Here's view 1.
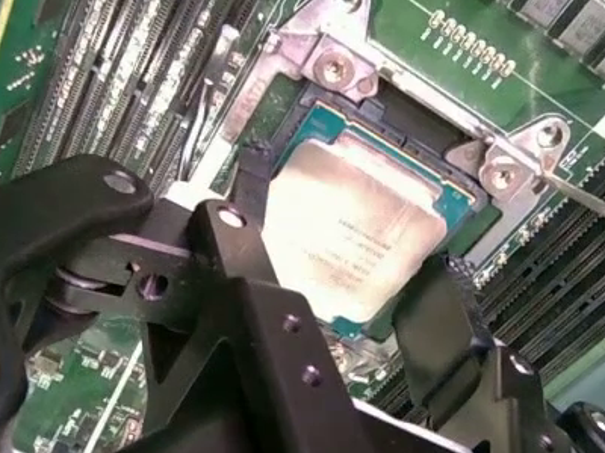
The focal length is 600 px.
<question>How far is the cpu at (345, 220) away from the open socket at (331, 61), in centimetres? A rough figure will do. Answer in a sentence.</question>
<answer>The Euclidean distance from the cpu at (345, 220) to the open socket at (331, 61) measures 4cm.</answer>
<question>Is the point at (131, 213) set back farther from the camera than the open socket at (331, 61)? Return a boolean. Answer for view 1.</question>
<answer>false</answer>
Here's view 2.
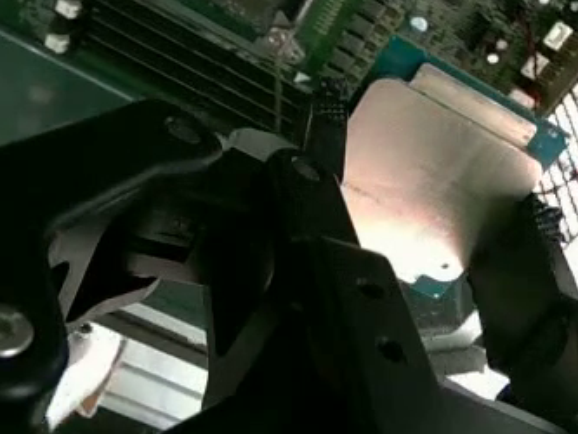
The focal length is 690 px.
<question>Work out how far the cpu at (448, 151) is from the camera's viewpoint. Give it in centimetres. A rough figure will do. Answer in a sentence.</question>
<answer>The cpu at (448, 151) sits 15cm from the camera.</answer>
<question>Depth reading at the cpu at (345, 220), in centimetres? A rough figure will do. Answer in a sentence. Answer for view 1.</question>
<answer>The estimated depth of the cpu at (345, 220) from the camera is 15cm.</answer>
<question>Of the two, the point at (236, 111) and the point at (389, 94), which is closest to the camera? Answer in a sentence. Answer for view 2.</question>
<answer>Depth-wise, of the point at (236, 111) and the point at (389, 94), the nearer is the point at (389, 94).</answer>
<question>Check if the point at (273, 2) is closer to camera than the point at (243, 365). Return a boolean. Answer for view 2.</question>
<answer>false</answer>
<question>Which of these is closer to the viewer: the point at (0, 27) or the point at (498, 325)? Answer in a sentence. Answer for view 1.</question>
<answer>Between the point at (0, 27) and the point at (498, 325), the one closer to the camera is the point at (0, 27).</answer>
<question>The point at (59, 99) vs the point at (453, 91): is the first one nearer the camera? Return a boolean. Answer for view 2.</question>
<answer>false</answer>
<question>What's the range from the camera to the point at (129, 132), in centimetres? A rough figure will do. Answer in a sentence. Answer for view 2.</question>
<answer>In camera coordinates, the point at (129, 132) has a depth of 10cm.</answer>
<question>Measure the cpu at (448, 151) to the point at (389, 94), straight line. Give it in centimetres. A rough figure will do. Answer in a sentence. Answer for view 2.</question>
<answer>Measured point to point, the cpu at (448, 151) and the point at (389, 94) are 2cm apart.</answer>
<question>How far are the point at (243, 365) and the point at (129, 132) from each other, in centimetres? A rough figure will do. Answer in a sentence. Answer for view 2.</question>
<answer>The distance separating the point at (243, 365) and the point at (129, 132) is roughly 4cm.</answer>
